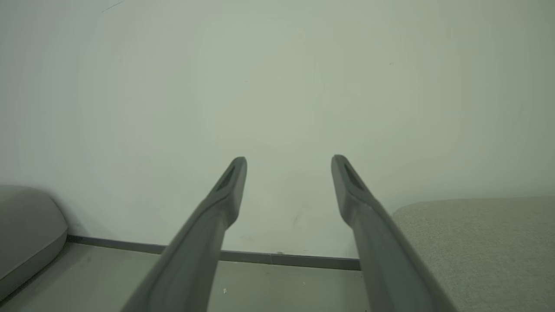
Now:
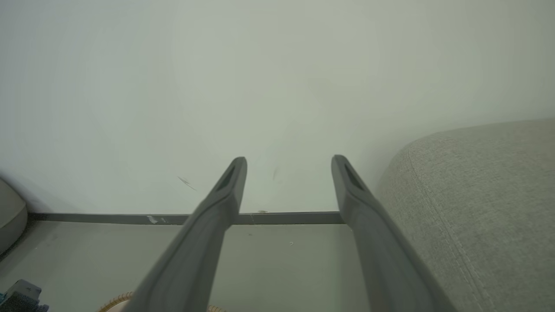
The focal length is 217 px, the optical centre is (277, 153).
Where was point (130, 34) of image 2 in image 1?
[205, 113]
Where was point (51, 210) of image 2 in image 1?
[88, 234]
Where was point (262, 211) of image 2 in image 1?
[280, 252]
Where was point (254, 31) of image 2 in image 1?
[293, 121]
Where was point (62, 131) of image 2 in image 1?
[127, 170]
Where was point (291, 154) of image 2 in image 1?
[310, 206]
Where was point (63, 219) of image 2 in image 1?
[97, 243]
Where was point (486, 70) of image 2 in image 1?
[456, 158]
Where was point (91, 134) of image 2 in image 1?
[151, 175]
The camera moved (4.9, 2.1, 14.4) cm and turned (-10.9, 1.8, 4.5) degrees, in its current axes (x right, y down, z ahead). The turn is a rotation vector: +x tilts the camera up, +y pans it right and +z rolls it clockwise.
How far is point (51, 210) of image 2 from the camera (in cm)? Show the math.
Match in image 1: (88, 234)
Lens distortion: too large to triangulate
Estimated depth ~ 80.8 cm
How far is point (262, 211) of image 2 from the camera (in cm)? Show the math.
Match in image 1: (280, 252)
Lens distortion: small
Corrected for the turn = (280, 252) rotated by (10.9, -1.8, -4.5) degrees = (279, 205)
Disparity in x = 279 - 262 = 17 px
Pixels from centre = 279 - 277 = 2 px
Depth = (focal length * move right - pixels from centre * move ahead) / disparity = (217 * 4.9 - 2 * 14.4) / 17 = (1063.3 - 28.8) / 17 = 1034.5 / 17 = 60.9 cm
